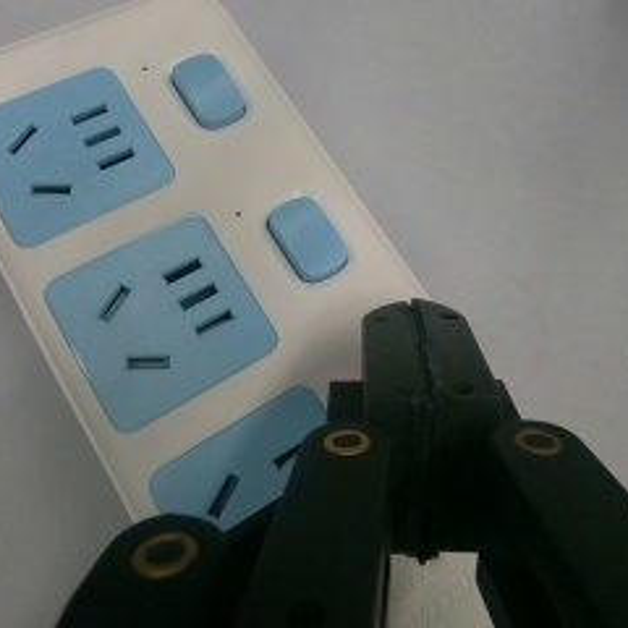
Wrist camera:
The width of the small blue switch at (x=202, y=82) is 1 cm.
